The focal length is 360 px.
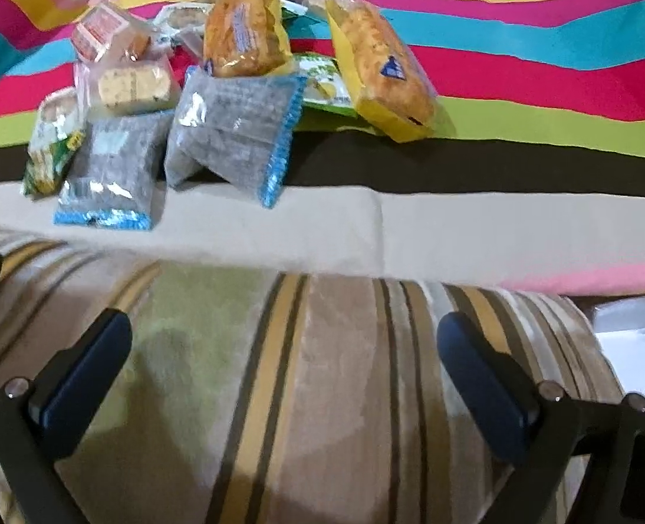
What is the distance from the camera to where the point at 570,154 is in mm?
227

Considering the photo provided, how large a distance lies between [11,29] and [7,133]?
0.602 ft

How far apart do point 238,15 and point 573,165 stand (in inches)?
10.60

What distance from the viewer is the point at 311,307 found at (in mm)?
155

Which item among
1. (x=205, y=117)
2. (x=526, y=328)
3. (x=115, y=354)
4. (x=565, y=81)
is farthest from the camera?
(x=565, y=81)

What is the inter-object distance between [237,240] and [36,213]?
0.165 m

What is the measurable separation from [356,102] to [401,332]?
0.422 feet

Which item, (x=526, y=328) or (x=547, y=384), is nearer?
(x=547, y=384)

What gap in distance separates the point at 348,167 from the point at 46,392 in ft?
0.649

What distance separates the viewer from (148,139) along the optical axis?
208 mm

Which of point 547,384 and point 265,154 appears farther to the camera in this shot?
point 265,154

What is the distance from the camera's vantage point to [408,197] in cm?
21.2

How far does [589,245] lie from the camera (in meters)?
0.200

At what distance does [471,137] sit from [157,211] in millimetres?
216

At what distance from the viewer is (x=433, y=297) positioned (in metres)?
0.165

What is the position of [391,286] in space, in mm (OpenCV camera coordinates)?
(33, 12, 174)

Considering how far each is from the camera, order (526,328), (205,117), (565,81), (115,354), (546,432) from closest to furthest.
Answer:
(546,432) < (115,354) < (526,328) < (205,117) < (565,81)

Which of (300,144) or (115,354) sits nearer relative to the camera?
(115,354)

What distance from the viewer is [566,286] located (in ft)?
0.628

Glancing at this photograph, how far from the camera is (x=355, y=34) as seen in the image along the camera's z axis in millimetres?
201

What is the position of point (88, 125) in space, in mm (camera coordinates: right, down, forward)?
(-169, -95, 211)

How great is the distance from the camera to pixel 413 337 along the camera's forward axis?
0.144 m

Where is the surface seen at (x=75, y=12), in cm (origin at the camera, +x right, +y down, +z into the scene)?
(-32.9, -32.7, 31.9)
